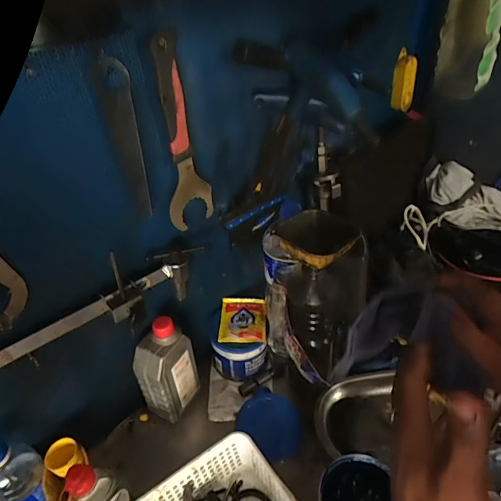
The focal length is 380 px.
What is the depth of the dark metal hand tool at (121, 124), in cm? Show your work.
Edges: (101, 49), (149, 216)
True size across the view: about 20.4 cm
Size in pixels = sqrt((149 - 101)^2 + (216 - 49)^2) = 174 px
Depth = focal length * true size / size in pixels = 380 * 20.4 / 174 = 44.6 cm
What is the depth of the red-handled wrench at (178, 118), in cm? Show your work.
Edges: (164, 30), (187, 230)
True size across the view: about 25.7 cm
Size in pixels = sqrt((187 - 164)^2 + (230 - 30)^2) = 201 px
Depth = focal length * true size / size in pixels = 380 * 25.7 / 201 = 48.6 cm
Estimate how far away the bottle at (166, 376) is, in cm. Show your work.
Edges: (151, 324), (185, 409)
True size across the view: about 14.2 cm
Size in pixels = sqrt((185 - 151)^2 + (409 - 324)^2) = 92 px
Depth = focal length * true size / size in pixels = 380 * 14.2 / 92 = 58.7 cm
